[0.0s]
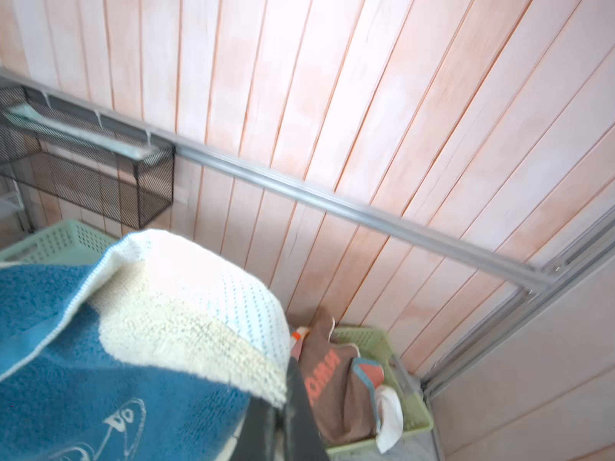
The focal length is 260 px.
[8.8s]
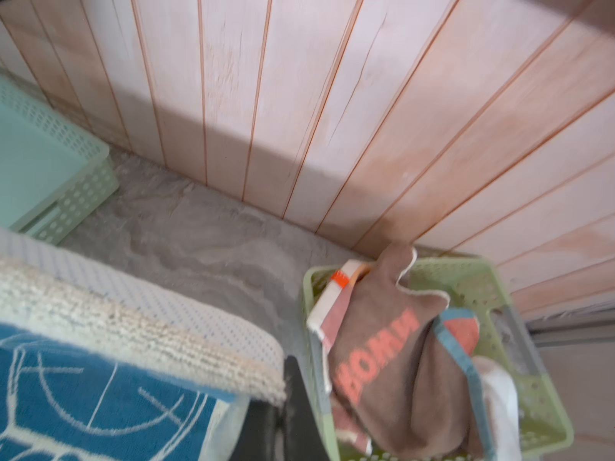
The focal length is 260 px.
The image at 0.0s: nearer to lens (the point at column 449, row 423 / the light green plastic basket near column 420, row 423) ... light green plastic basket near column 420, row 423
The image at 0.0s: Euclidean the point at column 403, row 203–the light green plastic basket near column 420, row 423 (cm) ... 41.8
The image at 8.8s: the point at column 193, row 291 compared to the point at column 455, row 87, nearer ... point at column 455, row 87
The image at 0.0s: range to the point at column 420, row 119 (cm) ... 45.2
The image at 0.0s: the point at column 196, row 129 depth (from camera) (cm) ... 49.7
